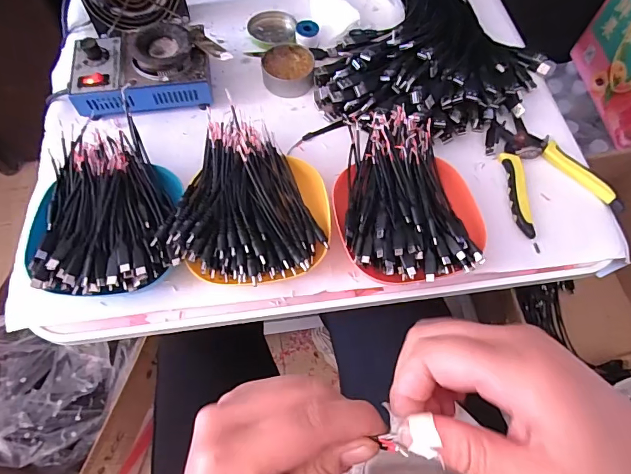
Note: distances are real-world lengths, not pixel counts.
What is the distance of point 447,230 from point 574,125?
70.2 centimetres

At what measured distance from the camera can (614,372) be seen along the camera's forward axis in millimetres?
692

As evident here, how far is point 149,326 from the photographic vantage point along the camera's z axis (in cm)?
38.8

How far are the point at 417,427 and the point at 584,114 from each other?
37.37 inches

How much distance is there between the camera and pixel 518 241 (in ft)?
1.427

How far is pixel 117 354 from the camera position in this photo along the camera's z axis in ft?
2.170

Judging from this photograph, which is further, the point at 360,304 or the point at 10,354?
the point at 10,354

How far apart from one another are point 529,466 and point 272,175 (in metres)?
0.324

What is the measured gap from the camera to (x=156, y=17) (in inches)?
21.36

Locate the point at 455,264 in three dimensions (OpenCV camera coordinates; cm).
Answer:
(12.7, 2.5, 38.8)

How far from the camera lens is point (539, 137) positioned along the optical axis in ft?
1.610

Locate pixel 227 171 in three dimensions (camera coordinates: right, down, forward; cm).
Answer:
(-8.5, -6.3, 41.0)

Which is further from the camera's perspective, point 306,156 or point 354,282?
point 306,156

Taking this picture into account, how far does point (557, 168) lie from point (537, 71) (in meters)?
0.148

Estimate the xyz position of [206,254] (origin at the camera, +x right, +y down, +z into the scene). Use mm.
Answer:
(-95, 15, 370)

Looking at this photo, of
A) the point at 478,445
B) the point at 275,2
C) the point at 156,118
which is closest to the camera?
the point at 478,445

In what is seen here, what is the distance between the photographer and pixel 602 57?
2.790 feet

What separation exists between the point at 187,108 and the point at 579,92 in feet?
2.742

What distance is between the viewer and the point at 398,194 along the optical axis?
40.0cm

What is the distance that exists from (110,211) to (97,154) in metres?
0.069

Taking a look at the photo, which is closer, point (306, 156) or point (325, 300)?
point (325, 300)

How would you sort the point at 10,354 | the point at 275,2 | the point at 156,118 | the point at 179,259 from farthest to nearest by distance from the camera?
the point at 10,354
the point at 275,2
the point at 156,118
the point at 179,259

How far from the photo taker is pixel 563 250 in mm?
427
